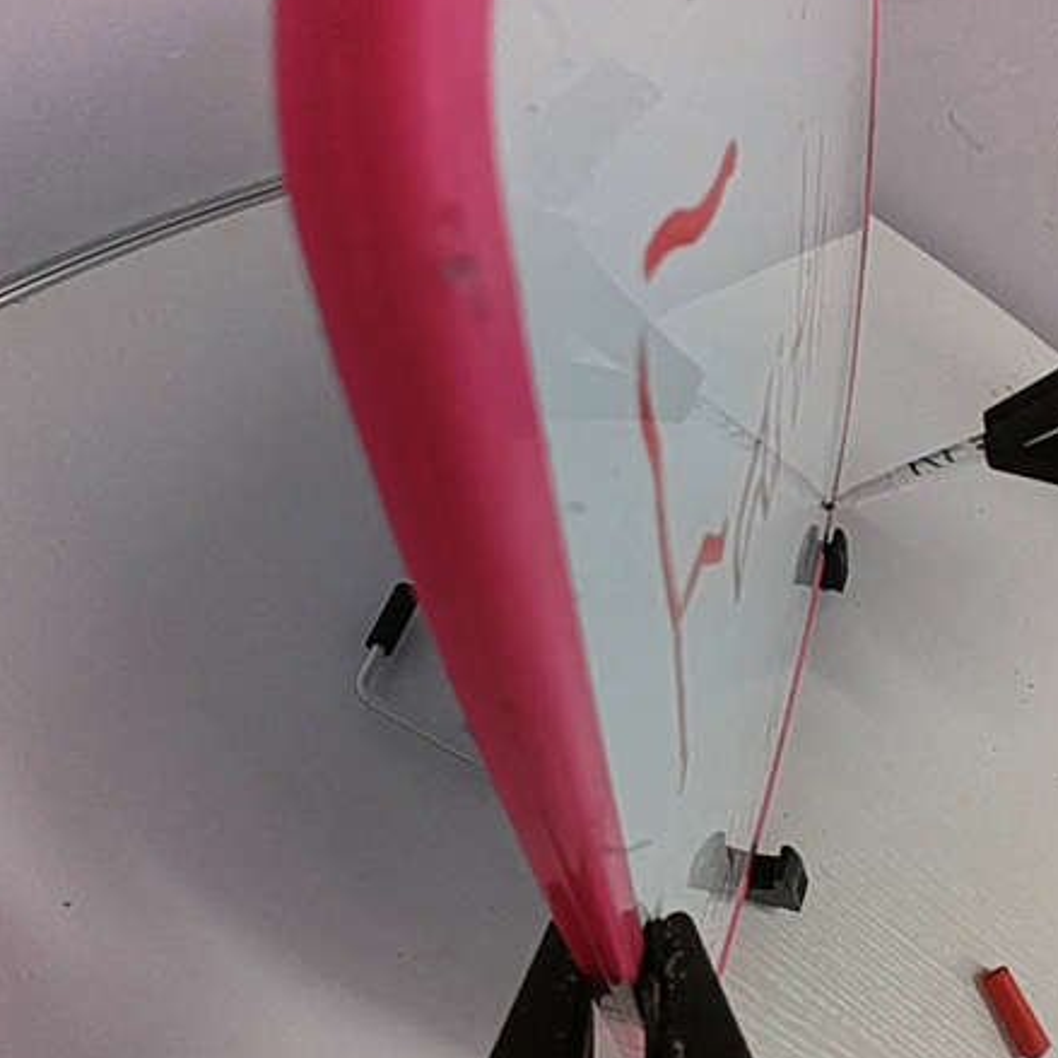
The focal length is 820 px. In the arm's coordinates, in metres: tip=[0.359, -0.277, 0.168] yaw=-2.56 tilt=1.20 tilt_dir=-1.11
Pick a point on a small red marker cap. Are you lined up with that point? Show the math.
Small red marker cap: at (1015, 1015)
Going straight down, the gripper lands at: (466, 1049)
Offset right in the image ≈ 0.209 m
Offset up in the image ≈ 0.009 m
Image right, in the arm's axes = (cos(yaw), sin(yaw)) = (cos(-2.56), sin(-2.56)) = (-0.836, -0.549)
Image up, in the arm's axes = (-sin(yaw), cos(yaw)) = (0.549, -0.836)
Move = offset right * image right + offset up * image up = 0.209 * (-0.836, -0.549) + 0.009 * (0.549, -0.836) = (-0.170, -0.122) m
Goal = tip + move = (0.359, -0.277) + (-0.170, -0.122) = (0.189, -0.399) m
Distance to move = sqrt((-0.170)^2 + (-0.122)^2) = 0.209 m
Lined up (within 0.02 m)? 0.209 >= 0.02, so no
